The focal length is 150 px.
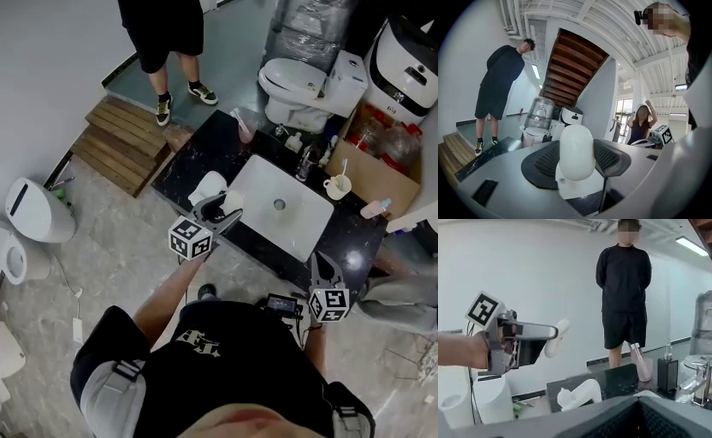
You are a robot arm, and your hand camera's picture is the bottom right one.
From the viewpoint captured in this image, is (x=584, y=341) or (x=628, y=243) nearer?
(x=628, y=243)

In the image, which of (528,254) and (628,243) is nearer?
(628,243)

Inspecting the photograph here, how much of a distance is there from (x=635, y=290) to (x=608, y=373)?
3.011 feet

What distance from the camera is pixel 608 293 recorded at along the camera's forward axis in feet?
4.634

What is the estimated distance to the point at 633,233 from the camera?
46.56 inches

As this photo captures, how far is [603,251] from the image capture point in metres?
1.408

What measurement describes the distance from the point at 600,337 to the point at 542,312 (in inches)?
38.93

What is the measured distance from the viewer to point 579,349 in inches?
94.23

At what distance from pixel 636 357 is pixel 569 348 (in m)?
1.750

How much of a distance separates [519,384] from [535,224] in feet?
7.483

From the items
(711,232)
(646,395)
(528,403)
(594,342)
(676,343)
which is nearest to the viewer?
(646,395)

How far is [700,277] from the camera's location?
3.036 m

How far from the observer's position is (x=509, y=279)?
2.080m

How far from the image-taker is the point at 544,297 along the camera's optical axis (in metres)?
2.210

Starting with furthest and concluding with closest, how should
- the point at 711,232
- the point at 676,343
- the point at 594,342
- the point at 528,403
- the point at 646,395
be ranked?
the point at 676,343, the point at 594,342, the point at 528,403, the point at 711,232, the point at 646,395

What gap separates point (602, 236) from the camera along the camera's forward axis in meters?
2.318

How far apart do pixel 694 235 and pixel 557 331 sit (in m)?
3.613

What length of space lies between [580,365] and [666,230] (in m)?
2.724

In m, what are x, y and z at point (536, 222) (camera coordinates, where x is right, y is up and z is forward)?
(-0.690, 1.534, 2.062)

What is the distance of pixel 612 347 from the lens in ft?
4.864

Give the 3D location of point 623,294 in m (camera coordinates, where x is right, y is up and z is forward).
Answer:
(0.438, 0.324, 1.334)

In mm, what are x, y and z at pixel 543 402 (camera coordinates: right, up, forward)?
(-494, -1018, 2084)

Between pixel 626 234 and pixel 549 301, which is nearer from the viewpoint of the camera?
pixel 626 234
